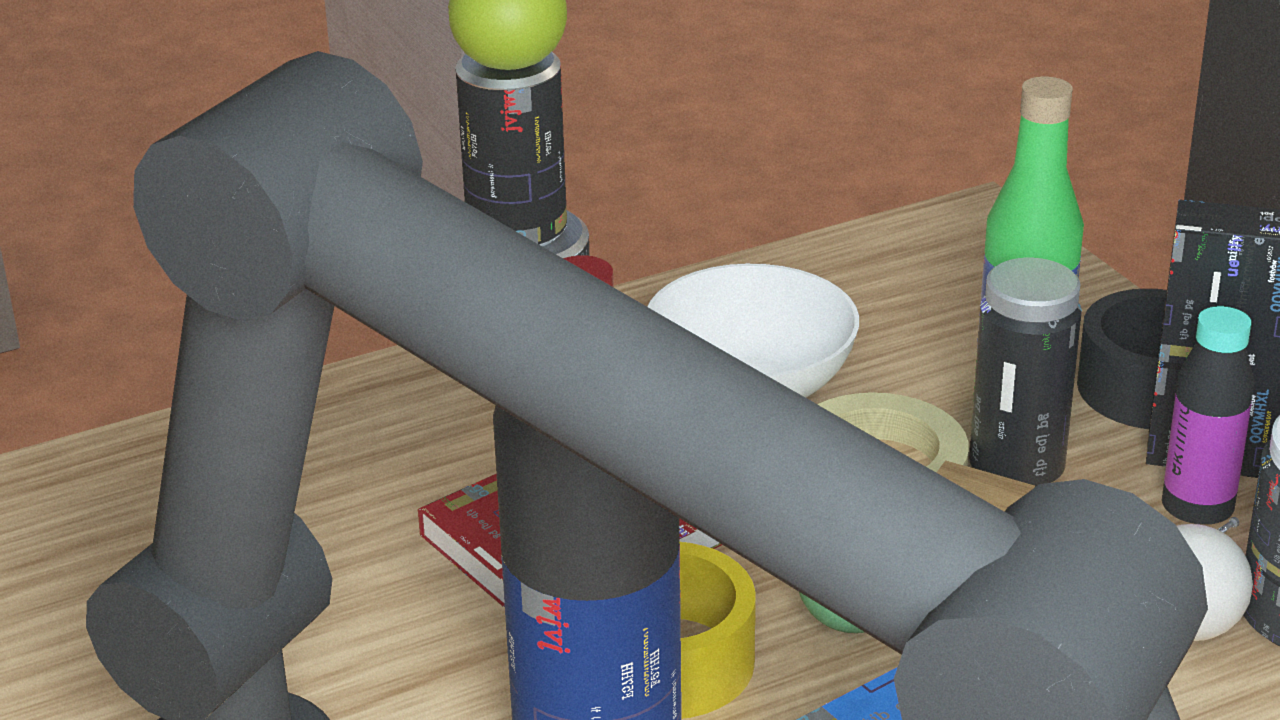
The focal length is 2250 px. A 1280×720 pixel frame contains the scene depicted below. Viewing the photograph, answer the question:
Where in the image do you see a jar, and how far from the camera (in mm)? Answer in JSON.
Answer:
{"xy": [1025, 370], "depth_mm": 1345}

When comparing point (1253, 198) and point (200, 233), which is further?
point (1253, 198)

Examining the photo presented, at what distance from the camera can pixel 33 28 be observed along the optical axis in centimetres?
401.3

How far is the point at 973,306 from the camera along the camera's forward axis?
158.5cm

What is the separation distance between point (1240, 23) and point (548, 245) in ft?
2.053

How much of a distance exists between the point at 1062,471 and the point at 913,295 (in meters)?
0.238

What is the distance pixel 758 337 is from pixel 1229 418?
34.4 cm

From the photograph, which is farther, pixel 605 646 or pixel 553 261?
pixel 605 646

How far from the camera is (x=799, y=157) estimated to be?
3.549 m

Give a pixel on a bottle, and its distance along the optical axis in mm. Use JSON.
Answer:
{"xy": [1210, 420], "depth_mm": 1327}

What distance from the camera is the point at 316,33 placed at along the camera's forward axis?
3974mm

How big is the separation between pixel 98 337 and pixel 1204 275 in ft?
6.894

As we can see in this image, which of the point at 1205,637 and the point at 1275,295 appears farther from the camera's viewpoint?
the point at 1275,295

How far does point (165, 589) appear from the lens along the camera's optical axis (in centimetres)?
105.6

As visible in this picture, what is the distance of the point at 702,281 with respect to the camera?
1531 millimetres

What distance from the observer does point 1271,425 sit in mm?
1384

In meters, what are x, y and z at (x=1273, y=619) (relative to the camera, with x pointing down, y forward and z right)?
(0.145, 1.258, 0.355)

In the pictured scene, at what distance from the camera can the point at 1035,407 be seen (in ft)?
4.458

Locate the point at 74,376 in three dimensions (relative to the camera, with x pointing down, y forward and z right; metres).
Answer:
(0.022, 3.052, -0.768)
